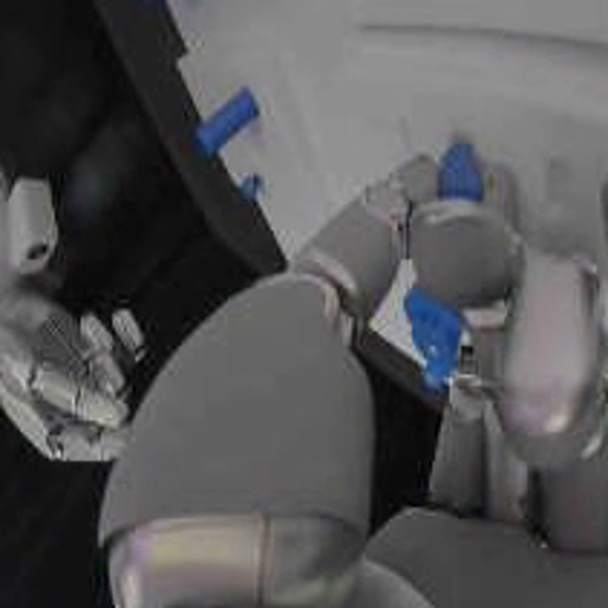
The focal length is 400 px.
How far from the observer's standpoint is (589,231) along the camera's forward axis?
0.340ft

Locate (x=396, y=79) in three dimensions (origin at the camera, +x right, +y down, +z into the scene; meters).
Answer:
(0.033, -0.069, 0.138)

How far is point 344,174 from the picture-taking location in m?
0.22

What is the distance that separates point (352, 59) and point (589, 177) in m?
0.10

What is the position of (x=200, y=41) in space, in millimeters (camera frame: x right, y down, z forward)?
(-85, -153, 273)

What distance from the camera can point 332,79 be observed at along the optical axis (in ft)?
0.57

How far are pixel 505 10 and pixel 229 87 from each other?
19.8 centimetres

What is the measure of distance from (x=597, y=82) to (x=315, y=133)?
15.9cm

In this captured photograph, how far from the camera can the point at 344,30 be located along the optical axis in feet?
0.49

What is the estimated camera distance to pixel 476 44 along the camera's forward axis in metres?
0.11

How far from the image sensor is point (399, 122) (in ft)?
0.49

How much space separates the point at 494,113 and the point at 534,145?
0.61 inches

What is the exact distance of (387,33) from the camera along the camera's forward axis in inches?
5.21

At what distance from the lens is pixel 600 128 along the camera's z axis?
0.08 meters

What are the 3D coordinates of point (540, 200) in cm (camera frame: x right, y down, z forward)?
(7.8, -2.9, 11.4)

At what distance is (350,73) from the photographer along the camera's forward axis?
16.3cm
